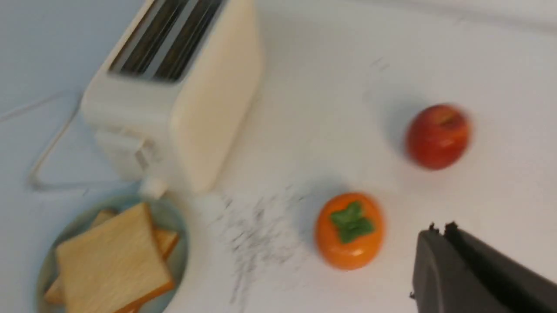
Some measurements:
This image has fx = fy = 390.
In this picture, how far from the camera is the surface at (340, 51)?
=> 0.62 m
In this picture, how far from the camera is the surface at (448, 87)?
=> 0.57 m
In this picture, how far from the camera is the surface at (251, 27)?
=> 0.52 m
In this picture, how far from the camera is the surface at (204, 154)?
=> 0.49 m
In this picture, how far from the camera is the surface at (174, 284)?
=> 0.47 m
